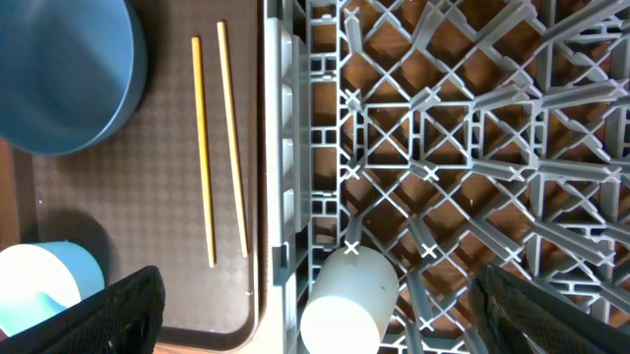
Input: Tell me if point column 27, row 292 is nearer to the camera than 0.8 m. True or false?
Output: True
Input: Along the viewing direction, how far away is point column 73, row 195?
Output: 37.0 cm
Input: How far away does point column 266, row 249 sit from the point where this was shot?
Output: 33.2 cm
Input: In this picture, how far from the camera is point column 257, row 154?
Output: 32.5 cm
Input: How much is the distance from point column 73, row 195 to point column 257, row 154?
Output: 23.3 cm
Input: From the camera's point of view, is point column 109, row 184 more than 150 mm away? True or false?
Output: True
